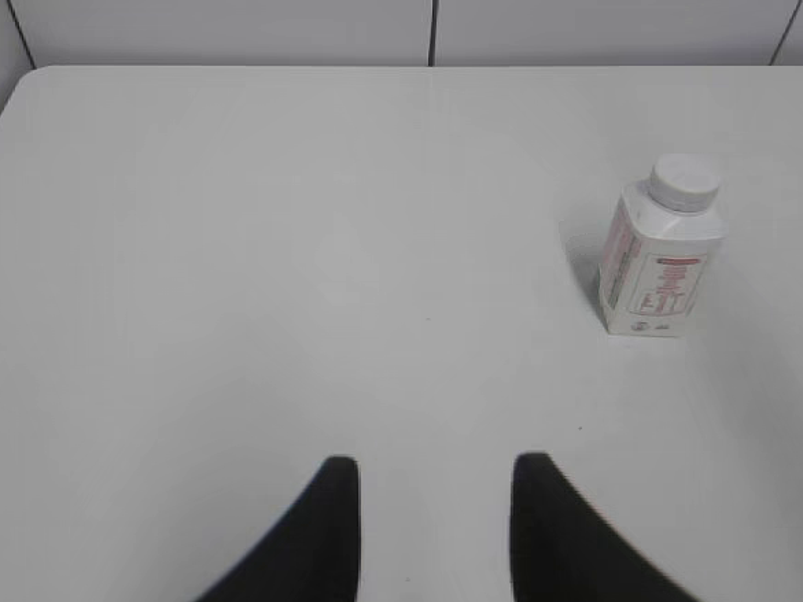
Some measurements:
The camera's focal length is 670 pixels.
Report the cap at [684, 181]'s offset above or below the gripper's aim line in the gripper's frame. Reply in plain English.
Go 1.1cm up.
remaining TCP advance to the cap at [684, 181]? Reply in plain English.
Approximately 26.0cm.
Is the cap at [684, 181] left or right of the robot hand? Reply in plain English.
Easy: right.
